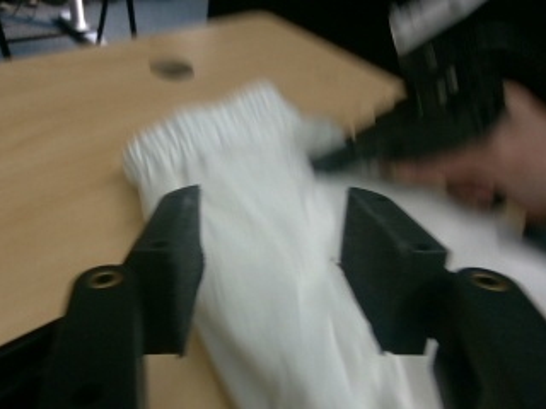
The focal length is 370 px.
[INFO] camera range to the surface at (453,283): 69 mm.
[INFO] camera range to the surface at (434,84): 242 mm.
[INFO] camera range to the surface at (60,244): 221 mm.
[INFO] camera range to the surface at (82,287): 64 mm.
